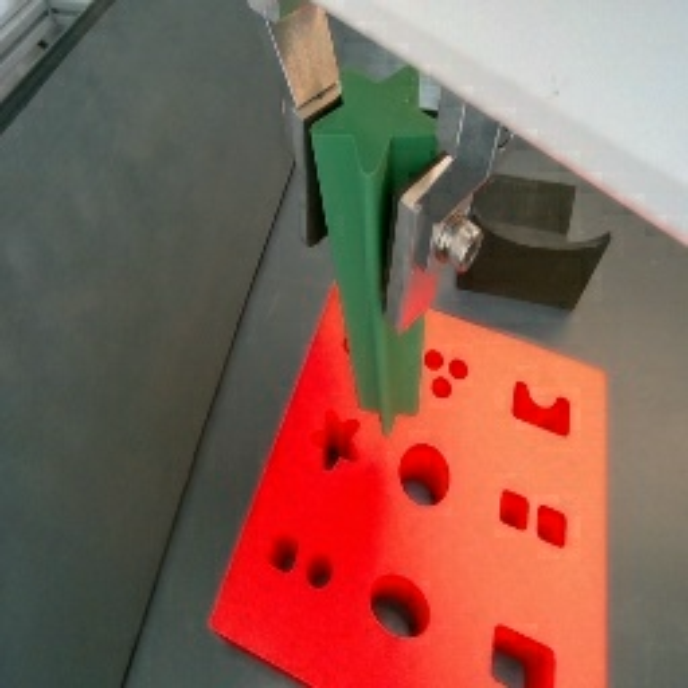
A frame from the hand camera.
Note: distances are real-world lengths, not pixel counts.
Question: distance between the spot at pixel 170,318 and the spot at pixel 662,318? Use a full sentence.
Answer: Measured point to point, the spot at pixel 170,318 and the spot at pixel 662,318 are 47.3 cm apart.

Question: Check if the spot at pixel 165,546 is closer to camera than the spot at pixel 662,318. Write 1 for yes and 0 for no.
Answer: 1

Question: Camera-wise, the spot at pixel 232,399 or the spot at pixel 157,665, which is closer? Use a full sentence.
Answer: Between the spot at pixel 232,399 and the spot at pixel 157,665, the one closer to the camera is the spot at pixel 157,665.

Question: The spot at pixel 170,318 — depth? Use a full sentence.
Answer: The spot at pixel 170,318 has a depth from the camera of 36.0 cm.

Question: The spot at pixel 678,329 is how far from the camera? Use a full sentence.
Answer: The estimated depth of the spot at pixel 678,329 from the camera is 41.2 cm.

